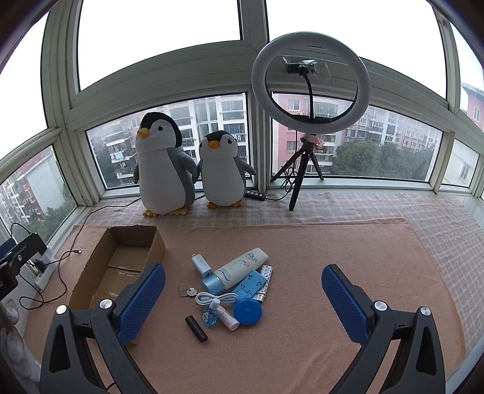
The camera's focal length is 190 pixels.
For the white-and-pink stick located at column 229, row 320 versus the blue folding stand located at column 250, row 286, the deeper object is the blue folding stand.
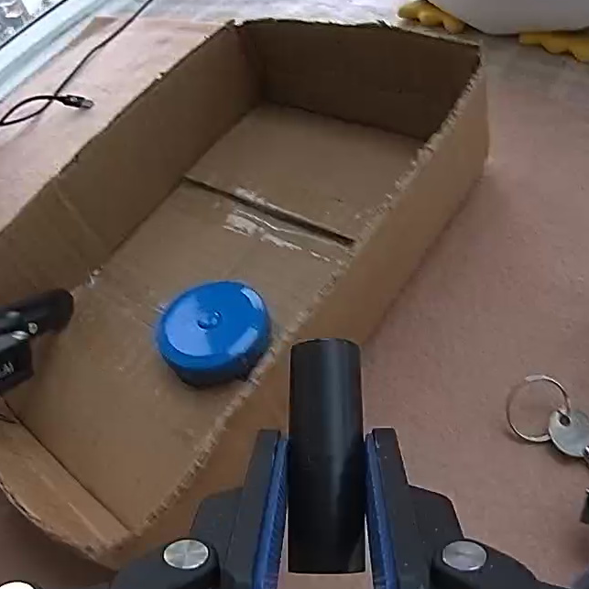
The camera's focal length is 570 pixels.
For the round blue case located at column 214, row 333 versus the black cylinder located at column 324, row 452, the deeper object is the round blue case.
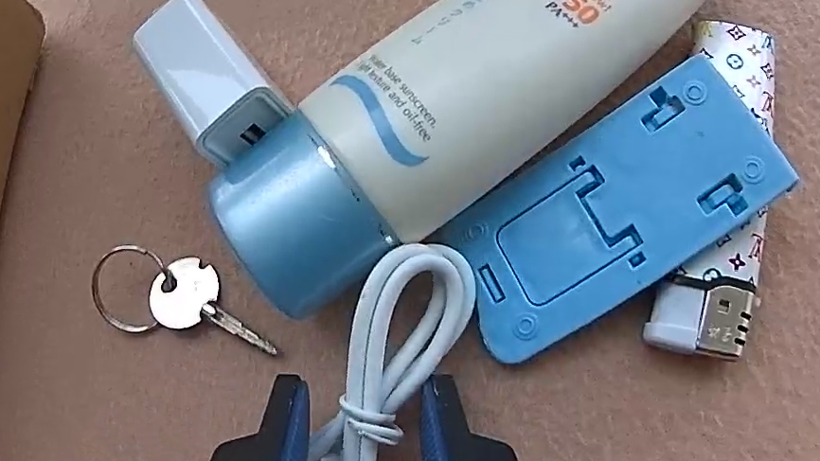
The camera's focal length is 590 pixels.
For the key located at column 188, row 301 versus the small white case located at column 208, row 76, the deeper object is the key.
